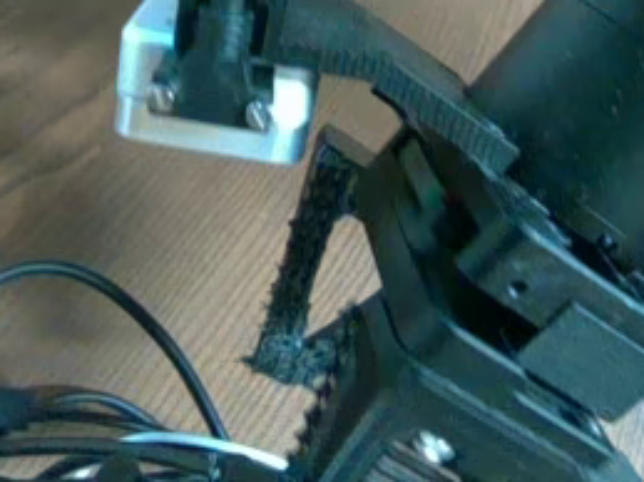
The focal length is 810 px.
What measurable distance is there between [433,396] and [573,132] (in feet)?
0.192

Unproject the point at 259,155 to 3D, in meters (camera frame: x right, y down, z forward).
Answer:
(-0.013, -0.017, 0.163)

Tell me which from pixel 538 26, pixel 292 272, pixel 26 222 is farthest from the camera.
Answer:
pixel 26 222

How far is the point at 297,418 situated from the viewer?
1.150ft

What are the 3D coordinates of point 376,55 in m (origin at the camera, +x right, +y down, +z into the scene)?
(0.010, -0.036, 0.161)

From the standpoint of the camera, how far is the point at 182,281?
354 mm

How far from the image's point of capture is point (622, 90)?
0.515ft

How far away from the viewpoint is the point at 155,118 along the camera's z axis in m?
0.156

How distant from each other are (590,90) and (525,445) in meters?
0.066

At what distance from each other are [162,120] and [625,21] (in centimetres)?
8.8

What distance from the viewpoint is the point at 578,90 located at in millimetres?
161

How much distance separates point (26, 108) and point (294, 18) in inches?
9.49

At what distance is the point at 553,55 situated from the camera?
16.5 centimetres

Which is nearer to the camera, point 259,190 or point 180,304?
point 180,304

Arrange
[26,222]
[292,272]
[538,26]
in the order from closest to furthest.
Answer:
[538,26] < [292,272] < [26,222]

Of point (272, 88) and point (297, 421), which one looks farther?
point (297, 421)

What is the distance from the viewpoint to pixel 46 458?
0.289 metres

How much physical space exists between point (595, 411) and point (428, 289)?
38 millimetres

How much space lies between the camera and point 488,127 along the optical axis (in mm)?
166

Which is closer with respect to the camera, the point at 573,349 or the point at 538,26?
the point at 573,349

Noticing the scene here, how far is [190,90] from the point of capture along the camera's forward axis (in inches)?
6.07

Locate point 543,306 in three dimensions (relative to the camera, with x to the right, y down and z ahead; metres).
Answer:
(0.036, 0.011, 0.144)

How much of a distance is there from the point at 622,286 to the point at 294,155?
64mm
